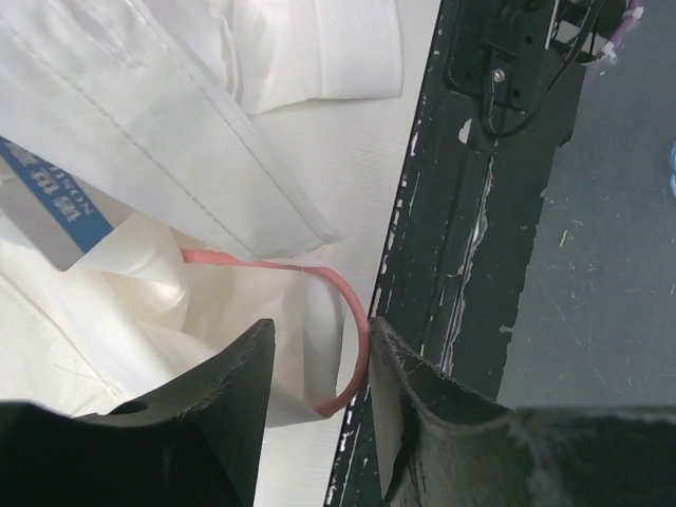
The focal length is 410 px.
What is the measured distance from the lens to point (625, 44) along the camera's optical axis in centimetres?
32.0

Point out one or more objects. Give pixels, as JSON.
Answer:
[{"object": "neck label", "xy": [53, 201]}, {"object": "pink hanger", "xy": [362, 338]}]

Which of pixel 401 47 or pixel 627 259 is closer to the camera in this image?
pixel 401 47

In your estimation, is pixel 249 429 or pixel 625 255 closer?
pixel 249 429

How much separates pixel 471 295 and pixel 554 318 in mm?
76

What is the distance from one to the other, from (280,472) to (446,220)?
8.18 inches

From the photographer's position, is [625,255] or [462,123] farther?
[625,255]

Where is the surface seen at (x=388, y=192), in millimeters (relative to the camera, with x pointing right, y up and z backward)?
(31, 45, -285)

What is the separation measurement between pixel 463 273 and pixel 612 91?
19.0 cm

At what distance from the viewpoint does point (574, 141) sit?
1.028ft

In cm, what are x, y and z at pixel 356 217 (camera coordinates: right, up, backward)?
(0.9, 2.7, -27.9)

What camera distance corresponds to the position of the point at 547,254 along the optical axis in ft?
1.025

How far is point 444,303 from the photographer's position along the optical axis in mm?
296

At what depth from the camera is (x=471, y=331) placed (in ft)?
0.983

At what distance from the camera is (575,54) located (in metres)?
0.309

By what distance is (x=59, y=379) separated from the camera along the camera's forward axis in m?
0.228

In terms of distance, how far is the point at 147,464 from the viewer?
1.95 inches

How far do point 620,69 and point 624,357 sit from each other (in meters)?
0.232
